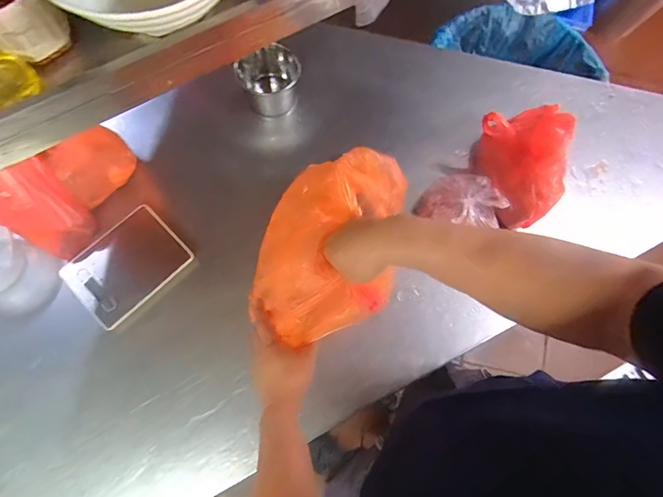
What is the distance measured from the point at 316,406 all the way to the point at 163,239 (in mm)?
399

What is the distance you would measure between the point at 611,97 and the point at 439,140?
38.7cm

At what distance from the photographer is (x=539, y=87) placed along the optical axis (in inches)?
31.75

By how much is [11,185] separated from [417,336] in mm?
676

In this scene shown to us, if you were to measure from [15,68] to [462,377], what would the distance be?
0.680m

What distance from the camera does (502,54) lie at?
4.274 feet

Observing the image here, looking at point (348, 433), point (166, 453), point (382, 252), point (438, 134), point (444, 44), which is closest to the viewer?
point (382, 252)

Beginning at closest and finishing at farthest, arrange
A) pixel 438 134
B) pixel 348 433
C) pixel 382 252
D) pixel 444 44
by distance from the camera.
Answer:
1. pixel 382 252
2. pixel 438 134
3. pixel 444 44
4. pixel 348 433

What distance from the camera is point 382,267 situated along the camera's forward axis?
17.47 inches

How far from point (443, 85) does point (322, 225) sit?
1.697ft

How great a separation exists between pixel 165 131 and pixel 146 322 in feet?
1.231

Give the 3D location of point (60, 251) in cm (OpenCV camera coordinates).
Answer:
(-45.2, 0.4, 66.1)

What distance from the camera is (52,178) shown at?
624mm

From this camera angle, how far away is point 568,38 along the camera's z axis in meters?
1.203

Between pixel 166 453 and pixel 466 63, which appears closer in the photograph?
pixel 166 453

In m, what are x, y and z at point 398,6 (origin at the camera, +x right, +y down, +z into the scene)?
(0.228, -0.821, 1.344)

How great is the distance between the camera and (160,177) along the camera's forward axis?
30.29 inches

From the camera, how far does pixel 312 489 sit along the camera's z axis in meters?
0.419

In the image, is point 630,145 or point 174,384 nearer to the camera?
point 174,384

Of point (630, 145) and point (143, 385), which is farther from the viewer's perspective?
point (630, 145)

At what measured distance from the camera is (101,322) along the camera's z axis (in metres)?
0.652

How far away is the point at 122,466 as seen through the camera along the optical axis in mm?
614

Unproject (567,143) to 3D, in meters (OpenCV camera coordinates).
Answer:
(0.390, -0.174, 0.657)
